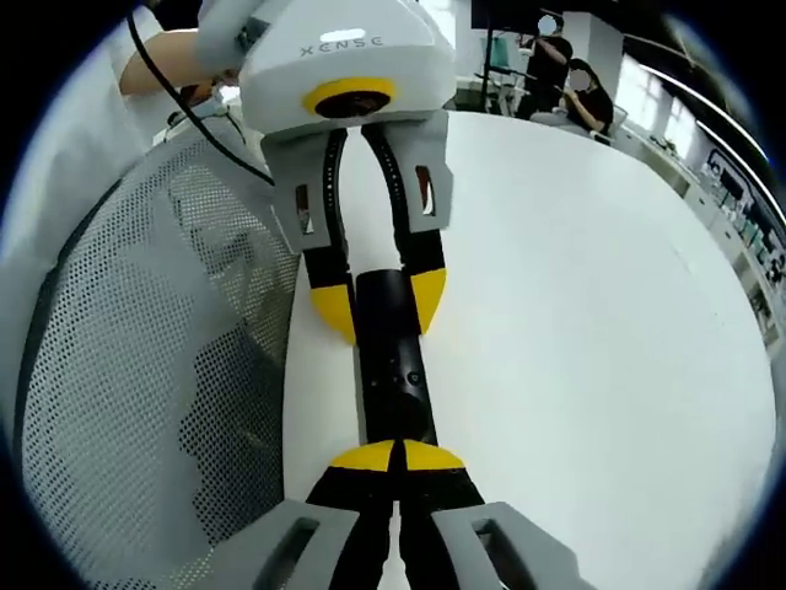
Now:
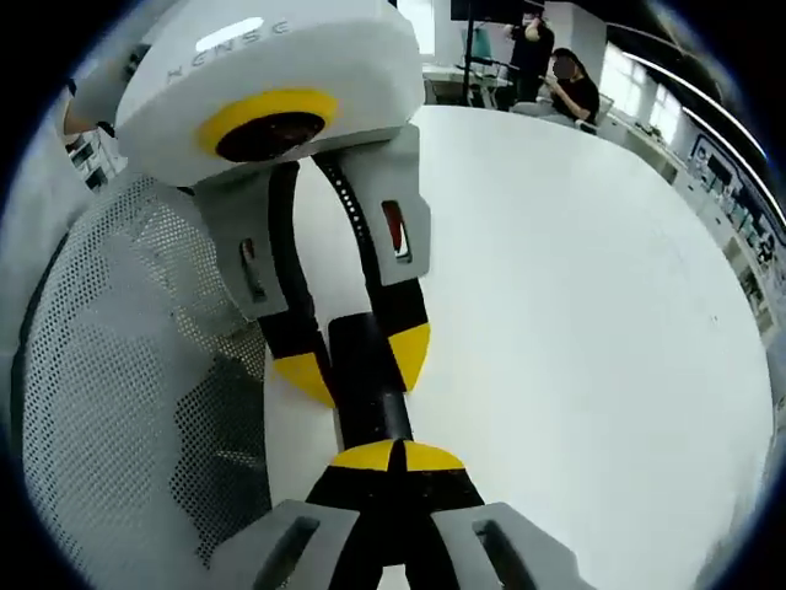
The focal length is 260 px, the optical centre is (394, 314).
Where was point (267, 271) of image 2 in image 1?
[317, 208]
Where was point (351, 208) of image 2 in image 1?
[391, 168]
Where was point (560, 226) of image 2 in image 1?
[566, 217]
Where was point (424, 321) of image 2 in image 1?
[442, 266]
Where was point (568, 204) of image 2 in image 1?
[575, 200]
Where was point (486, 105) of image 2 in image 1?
[504, 113]
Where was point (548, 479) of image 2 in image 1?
[555, 433]
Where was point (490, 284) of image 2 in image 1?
[501, 257]
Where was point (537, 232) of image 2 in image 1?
[544, 220]
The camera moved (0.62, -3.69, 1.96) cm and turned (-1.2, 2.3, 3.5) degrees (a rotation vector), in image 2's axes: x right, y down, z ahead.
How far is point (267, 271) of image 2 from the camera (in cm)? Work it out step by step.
Same point in image 1: (317, 208)
Lens distortion: too large to triangulate
Depth ≈ 10.2 cm
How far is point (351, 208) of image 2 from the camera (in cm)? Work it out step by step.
Same point in image 1: (391, 168)
Lens distortion: too large to triangulate
Depth ≈ 9.9 cm
